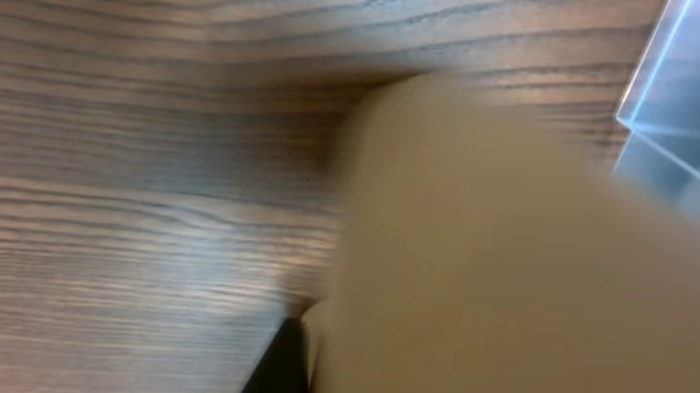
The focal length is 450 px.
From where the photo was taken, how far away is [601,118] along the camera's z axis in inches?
8.42

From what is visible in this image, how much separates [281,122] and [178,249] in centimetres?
8.2

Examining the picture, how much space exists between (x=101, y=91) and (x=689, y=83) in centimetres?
25.6

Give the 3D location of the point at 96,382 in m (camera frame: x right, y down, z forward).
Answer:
(-0.144, 0.106, 0.248)

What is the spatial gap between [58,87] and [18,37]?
0.071 ft

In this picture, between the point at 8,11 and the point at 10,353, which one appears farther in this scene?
the point at 10,353

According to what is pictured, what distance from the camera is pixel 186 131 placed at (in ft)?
0.61

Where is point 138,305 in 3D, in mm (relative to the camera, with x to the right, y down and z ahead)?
(-110, 57, 225)

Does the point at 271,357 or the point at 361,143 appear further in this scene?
the point at 361,143

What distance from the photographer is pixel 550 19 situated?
187 mm

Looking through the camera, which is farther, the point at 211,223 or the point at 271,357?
the point at 211,223

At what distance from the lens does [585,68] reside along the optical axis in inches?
7.88

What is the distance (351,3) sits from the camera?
0.560ft

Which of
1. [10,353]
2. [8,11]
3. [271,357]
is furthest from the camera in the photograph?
[10,353]

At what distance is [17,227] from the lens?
19.3cm

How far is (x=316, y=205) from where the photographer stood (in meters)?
0.21

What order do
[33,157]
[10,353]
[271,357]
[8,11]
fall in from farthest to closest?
[10,353]
[33,157]
[8,11]
[271,357]

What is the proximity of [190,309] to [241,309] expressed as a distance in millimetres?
27

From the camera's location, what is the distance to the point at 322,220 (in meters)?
0.22

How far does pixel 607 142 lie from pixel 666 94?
3.1cm

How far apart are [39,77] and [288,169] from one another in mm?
106

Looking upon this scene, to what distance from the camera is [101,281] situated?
0.21 metres

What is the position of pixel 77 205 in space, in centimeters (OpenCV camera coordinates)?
(-12.3, 0.4, 19.3)
